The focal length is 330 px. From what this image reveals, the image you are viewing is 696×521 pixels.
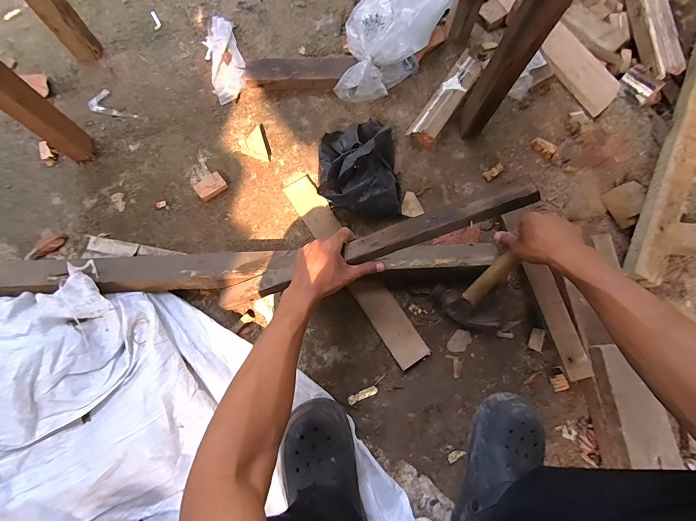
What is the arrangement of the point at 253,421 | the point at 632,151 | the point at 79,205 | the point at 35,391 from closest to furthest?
the point at 253,421 → the point at 35,391 → the point at 79,205 → the point at 632,151

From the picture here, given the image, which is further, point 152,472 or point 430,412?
point 430,412

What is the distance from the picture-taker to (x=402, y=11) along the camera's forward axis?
2.165ft

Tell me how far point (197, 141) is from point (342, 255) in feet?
1.55

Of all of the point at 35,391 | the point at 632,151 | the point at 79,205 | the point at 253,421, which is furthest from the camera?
the point at 632,151

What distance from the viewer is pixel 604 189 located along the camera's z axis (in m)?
0.73

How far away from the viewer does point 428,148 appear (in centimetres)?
72.6

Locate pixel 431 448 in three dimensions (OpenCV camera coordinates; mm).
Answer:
(149, 335, 581)

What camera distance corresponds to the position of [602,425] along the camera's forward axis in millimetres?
577

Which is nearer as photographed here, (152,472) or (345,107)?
(152,472)

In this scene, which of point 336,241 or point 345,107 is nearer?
point 336,241

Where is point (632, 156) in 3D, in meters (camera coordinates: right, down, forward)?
(0.660, -0.242, 0.754)

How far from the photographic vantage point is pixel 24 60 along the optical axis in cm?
78.6

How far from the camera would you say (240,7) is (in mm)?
824

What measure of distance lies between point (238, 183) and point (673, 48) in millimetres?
1008

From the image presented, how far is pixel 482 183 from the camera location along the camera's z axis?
711 mm

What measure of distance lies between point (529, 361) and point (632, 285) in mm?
325

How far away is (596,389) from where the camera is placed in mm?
582

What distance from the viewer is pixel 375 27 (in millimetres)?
677

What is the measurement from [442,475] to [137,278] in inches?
25.17

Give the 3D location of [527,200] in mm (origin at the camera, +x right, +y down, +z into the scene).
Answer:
(230, -77, 418)

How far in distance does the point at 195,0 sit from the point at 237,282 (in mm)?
765

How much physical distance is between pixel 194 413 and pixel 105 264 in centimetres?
30.8
